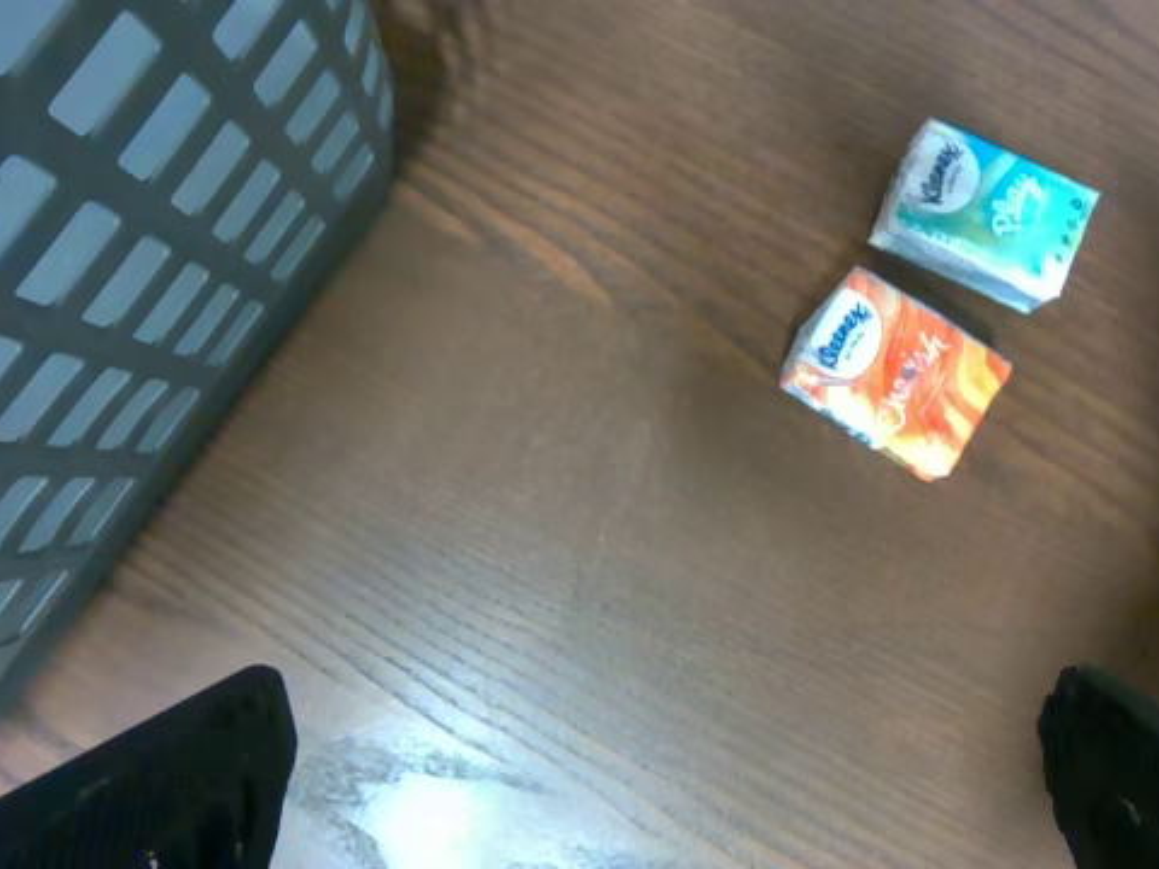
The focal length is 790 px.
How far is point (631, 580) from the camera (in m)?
0.311
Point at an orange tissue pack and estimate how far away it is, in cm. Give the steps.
Location: (887, 370)
Edge pixels: (808, 321), (976, 425)
Size in the image = sqrt((976 - 808)**2 + (425 - 321)**2) = 198 px
Real size ~ 7.4 cm
Distance = focal length * real size / size in the image = 790 * 7.4 / 198 = 29.5 cm
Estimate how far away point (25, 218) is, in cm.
15.9
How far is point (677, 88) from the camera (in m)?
0.340
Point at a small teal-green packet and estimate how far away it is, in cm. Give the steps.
Location: (983, 216)
Edge pixels: (897, 178), (1072, 255)
Size in the image = sqrt((1072 - 897)**2 + (255 - 178)**2) = 191 px
Real size ~ 7.4 cm
Distance = focal length * real size / size in the image = 790 * 7.4 / 191 = 30.6 cm
